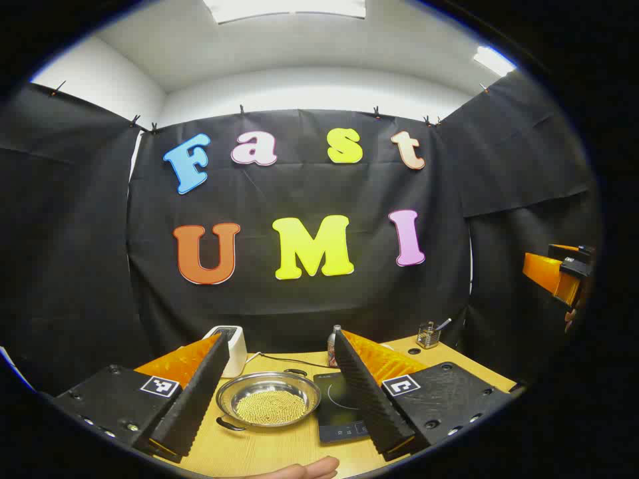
Operator: Which is farther from the spot the photo was taken from, the pot at column 268, row 398 or pixel column 167, row 233?
Robot: Pixel column 167, row 233.
Operator: Depth estimate for pixel column 112, row 265, please.
Robot: 586 millimetres.
Operator: Which sits in front relative to the camera, pixel column 426, row 357 or pixel column 302, row 208?
Robot: Pixel column 426, row 357.
Operator: Let me know whether pixel column 179, row 323 is farther from the camera than 420 millimetres. Yes or no?
Robot: Yes.
Operator: Tell me the distance from the viewpoint to pixel column 393, row 182.
Robot: 1042 millimetres.
Operator: Range to pixel column 402, row 167?
Robot: 1063 millimetres.
